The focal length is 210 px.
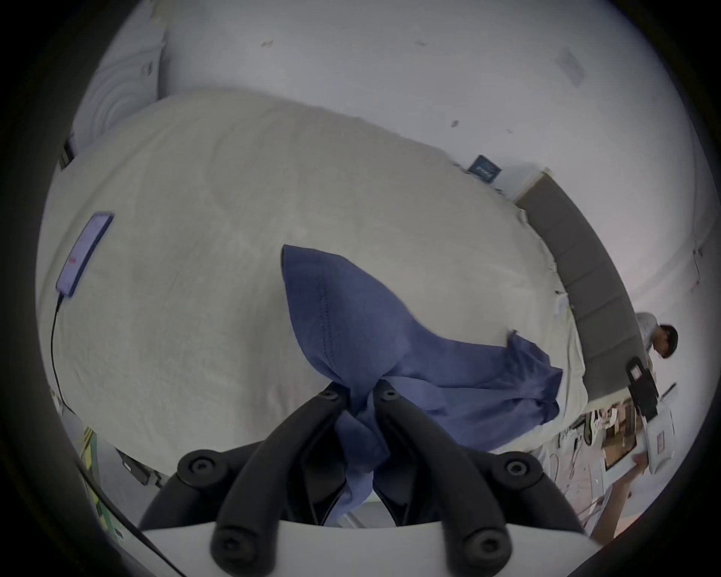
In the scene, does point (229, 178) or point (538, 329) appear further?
point (538, 329)

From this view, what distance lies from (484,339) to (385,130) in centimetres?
90.5

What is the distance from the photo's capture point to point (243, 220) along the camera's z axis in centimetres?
28.0

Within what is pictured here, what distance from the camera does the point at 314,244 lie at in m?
0.308

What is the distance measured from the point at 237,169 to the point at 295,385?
389mm

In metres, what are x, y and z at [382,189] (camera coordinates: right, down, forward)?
(0.048, -0.230, 0.453)

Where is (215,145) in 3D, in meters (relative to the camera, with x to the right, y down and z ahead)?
(-0.329, -0.326, 0.334)

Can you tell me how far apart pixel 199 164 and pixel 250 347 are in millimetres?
379

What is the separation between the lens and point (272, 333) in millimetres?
229

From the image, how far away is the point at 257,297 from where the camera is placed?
24.0cm

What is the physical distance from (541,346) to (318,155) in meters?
0.753

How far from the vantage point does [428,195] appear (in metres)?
0.532

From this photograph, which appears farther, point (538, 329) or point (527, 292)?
point (527, 292)

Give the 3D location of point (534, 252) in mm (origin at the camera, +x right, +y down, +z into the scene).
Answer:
(713, -153, 681)

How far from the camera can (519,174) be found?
0.912 meters

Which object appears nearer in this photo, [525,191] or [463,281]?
[463,281]

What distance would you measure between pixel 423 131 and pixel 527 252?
733mm

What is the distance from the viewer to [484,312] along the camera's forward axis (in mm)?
392

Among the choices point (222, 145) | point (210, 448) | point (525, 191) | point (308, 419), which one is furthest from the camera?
point (525, 191)

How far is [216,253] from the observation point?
0.792 feet

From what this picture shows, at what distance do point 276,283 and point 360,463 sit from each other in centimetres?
22.8

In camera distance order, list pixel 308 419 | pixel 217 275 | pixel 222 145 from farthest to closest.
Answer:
1. pixel 222 145
2. pixel 217 275
3. pixel 308 419

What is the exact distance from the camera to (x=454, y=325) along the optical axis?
34.4 centimetres
